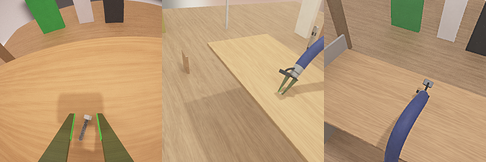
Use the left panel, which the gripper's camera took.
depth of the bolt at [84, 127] 10.8 cm
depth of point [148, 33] 121.5 cm
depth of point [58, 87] 15.4 cm
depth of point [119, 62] 14.9 cm
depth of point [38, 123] 13.1 cm
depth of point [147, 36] 119.0 cm
